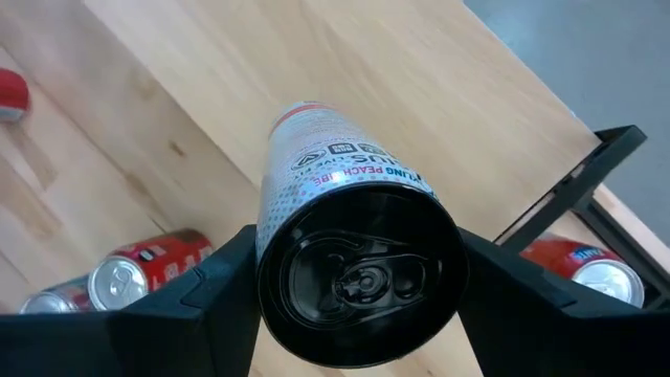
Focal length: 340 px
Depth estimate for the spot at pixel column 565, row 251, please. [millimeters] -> roughly 279 mm
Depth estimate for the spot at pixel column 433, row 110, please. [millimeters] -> roughly 241 mm
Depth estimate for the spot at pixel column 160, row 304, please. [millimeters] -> roughly 61 mm
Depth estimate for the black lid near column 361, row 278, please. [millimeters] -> roughly 88 mm
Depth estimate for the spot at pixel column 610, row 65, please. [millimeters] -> roughly 1101 mm
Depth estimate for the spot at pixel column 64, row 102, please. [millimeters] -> roughly 421 mm
